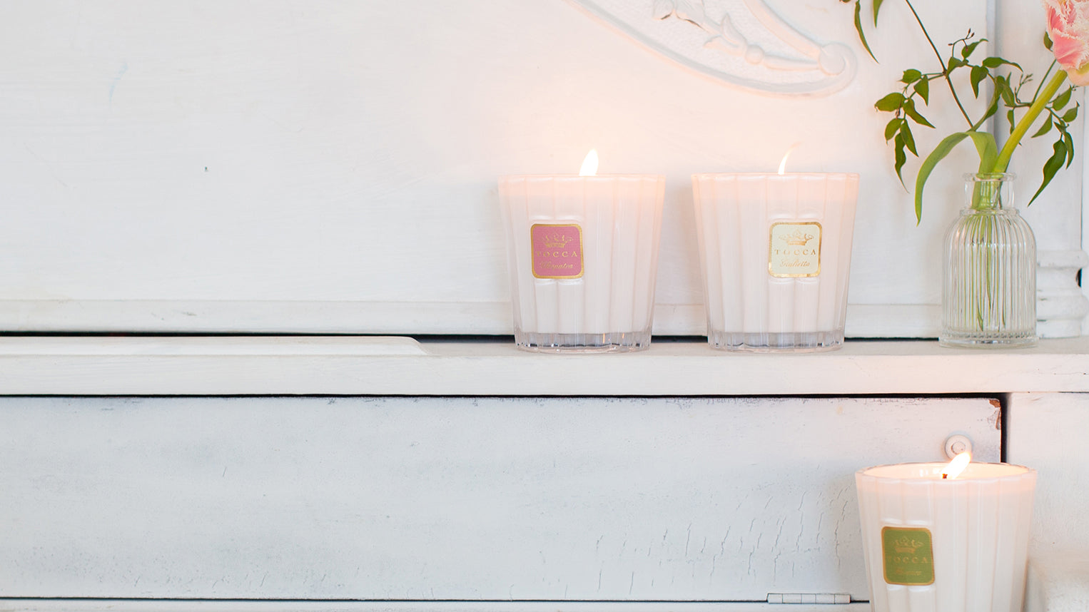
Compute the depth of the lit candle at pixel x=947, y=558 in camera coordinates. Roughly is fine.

63 cm.

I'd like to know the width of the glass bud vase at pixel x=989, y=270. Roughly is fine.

5 cm.

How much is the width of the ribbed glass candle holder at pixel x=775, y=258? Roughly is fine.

10 cm.

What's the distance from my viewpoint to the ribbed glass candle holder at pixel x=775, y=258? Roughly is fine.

69 cm.

